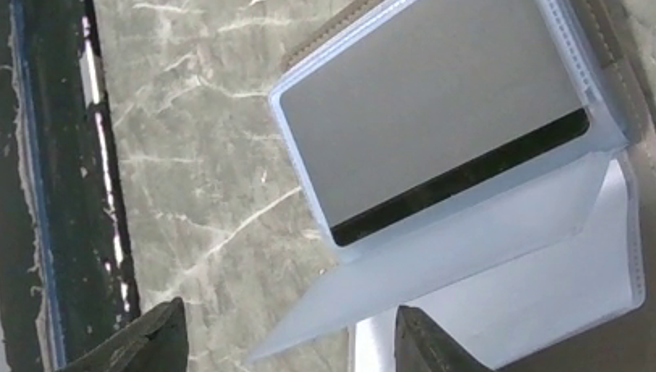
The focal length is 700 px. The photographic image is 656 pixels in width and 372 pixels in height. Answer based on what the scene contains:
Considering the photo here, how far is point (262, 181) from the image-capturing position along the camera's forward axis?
0.890 feet

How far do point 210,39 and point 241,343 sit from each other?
12.6 cm

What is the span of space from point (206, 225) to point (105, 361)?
18.5 centimetres

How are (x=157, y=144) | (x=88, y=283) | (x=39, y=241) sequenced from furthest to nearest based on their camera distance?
(x=39, y=241) → (x=88, y=283) → (x=157, y=144)

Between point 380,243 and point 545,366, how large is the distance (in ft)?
0.192

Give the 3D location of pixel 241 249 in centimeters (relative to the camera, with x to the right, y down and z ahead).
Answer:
(-3.4, 2.5, 27.5)

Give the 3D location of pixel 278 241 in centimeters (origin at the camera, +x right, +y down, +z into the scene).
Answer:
(-1.9, 2.1, 26.3)

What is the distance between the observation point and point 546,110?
0.180 m

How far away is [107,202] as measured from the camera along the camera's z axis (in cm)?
33.5

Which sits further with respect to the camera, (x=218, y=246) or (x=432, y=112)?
(x=218, y=246)

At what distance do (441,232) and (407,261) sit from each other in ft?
0.042

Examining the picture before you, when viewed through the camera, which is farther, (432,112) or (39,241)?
(39,241)

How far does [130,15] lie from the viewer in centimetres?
33.8

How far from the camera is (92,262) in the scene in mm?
340

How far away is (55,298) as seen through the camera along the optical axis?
0.359 metres

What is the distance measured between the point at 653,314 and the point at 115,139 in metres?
0.250

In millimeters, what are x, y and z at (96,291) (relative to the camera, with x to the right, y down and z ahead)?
(-113, 52, 337)

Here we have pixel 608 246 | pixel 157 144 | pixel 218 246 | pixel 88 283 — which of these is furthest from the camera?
pixel 88 283

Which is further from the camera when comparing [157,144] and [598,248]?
[157,144]

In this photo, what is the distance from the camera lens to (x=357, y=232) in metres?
0.217

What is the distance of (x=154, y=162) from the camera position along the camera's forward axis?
0.316m

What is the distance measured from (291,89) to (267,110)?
0.047m

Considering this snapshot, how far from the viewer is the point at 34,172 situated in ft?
1.239
